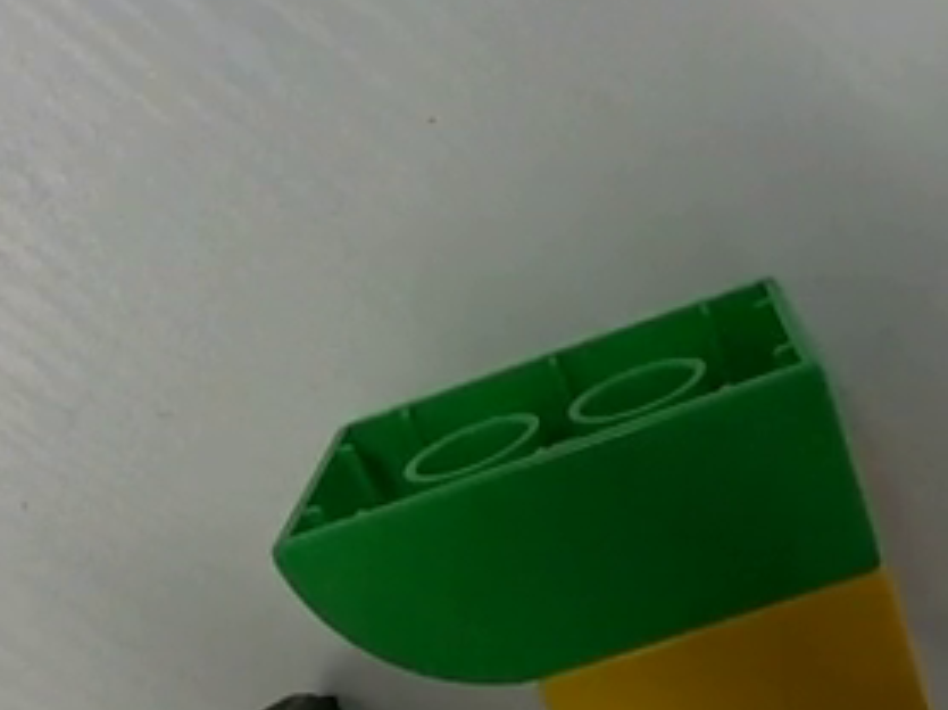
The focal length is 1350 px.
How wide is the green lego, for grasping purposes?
Around 4.5 cm, I'd say.
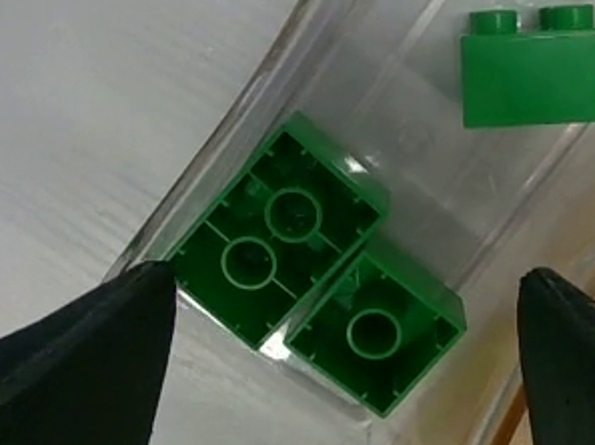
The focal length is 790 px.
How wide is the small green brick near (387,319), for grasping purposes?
Around 3.0 cm, I'd say.
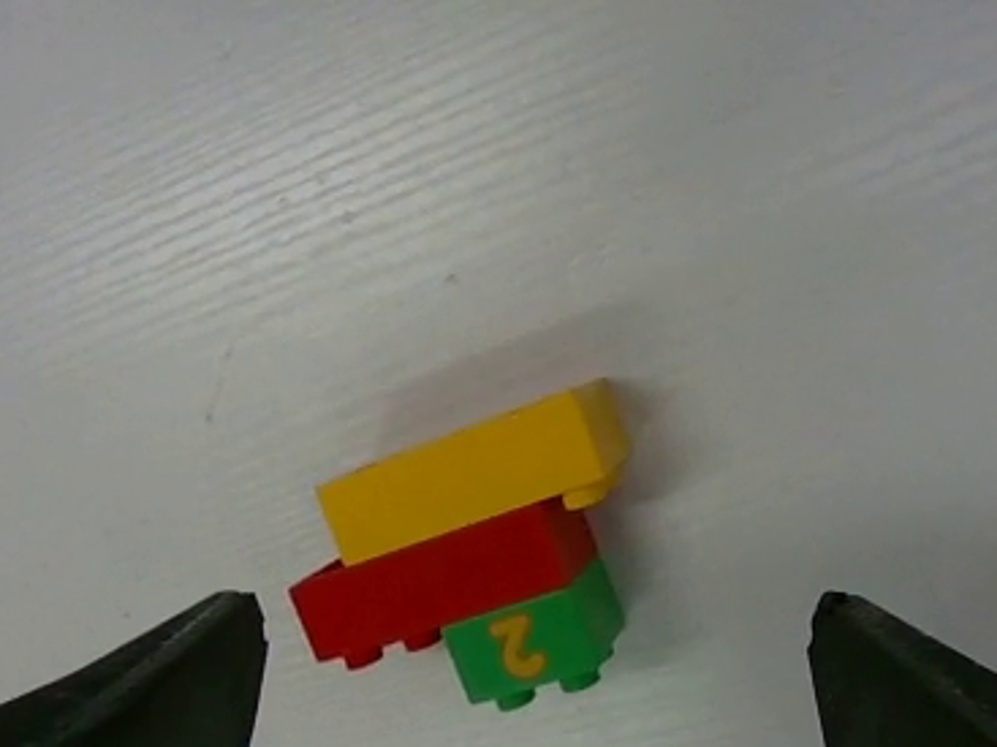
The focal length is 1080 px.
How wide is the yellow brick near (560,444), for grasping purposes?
Around 1.9 cm, I'd say.
